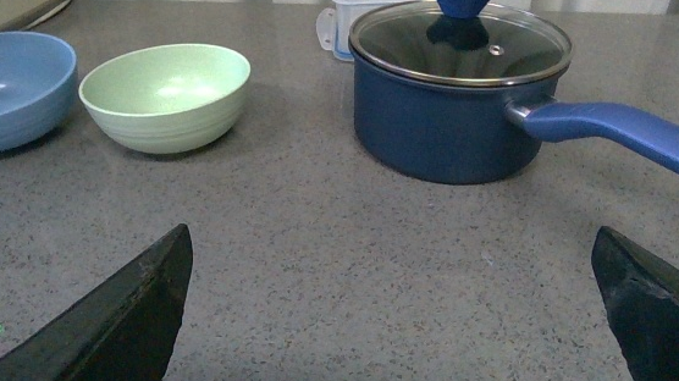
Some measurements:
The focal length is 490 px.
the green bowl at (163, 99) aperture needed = 0.120 m.
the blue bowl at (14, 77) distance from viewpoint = 0.454 m.
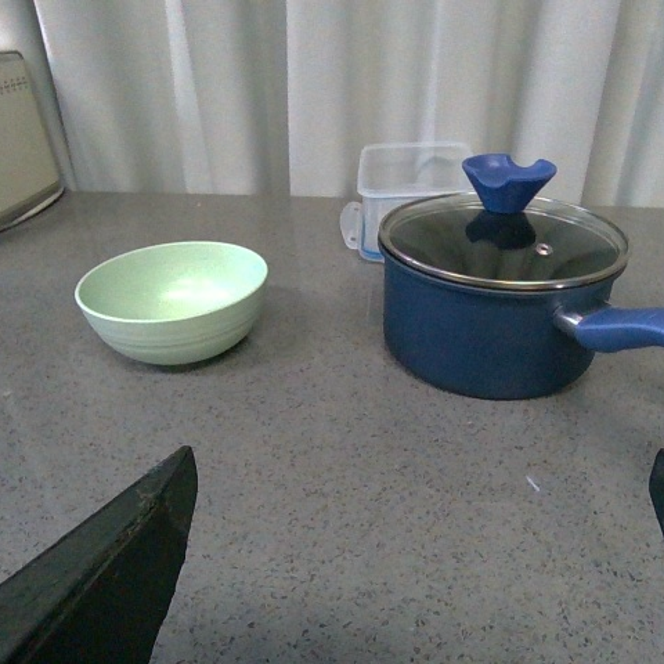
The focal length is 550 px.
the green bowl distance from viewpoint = 0.446 m.
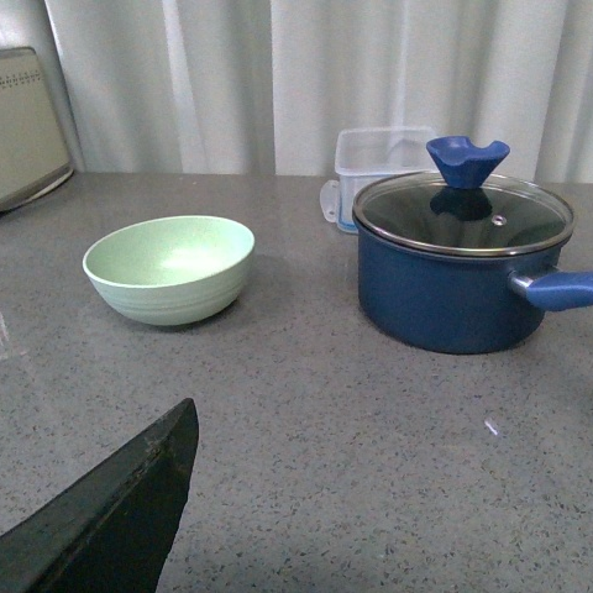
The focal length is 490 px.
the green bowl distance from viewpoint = 0.444 m.
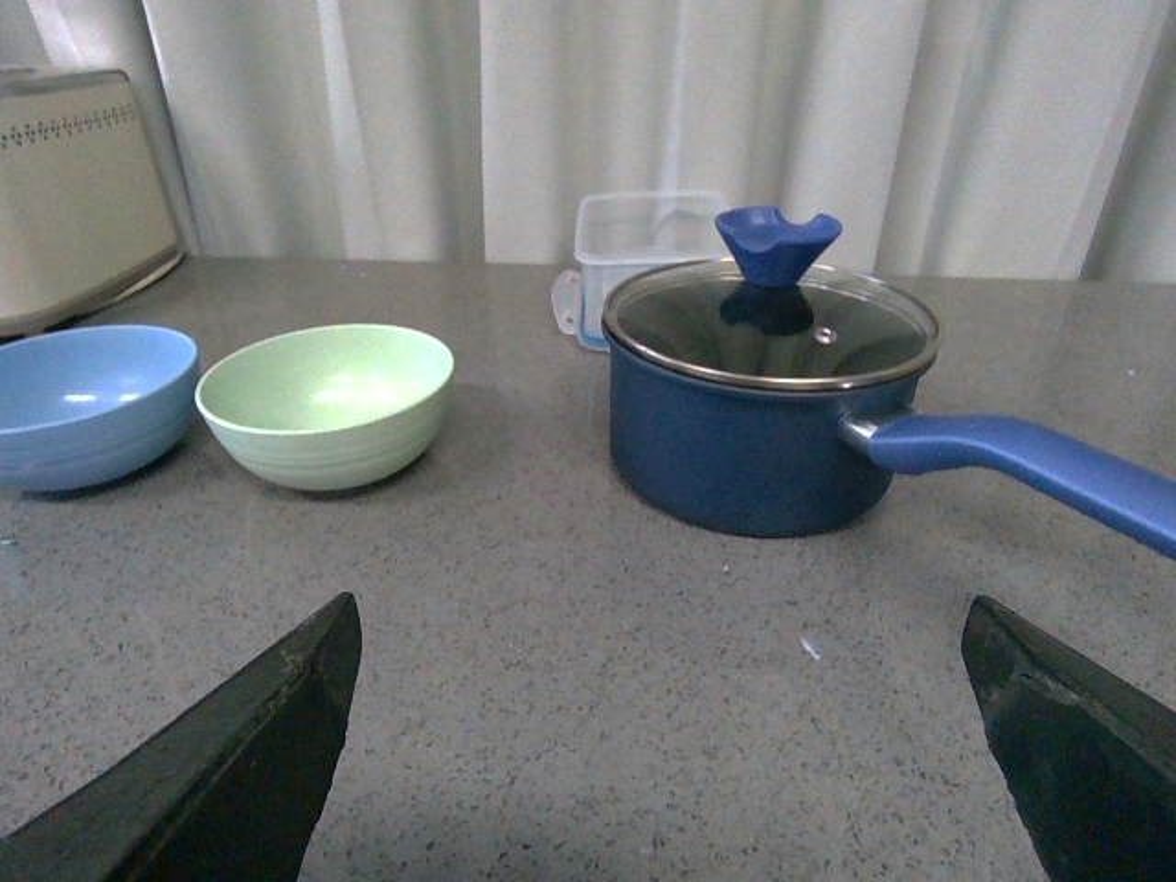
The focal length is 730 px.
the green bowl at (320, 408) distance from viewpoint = 0.439 m.
